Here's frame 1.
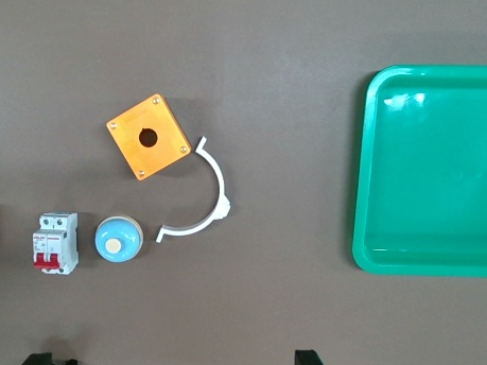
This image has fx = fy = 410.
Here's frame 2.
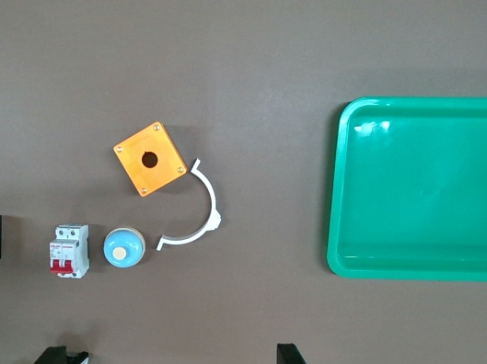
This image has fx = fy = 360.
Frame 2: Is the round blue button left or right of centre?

Left.

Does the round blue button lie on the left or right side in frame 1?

Left.

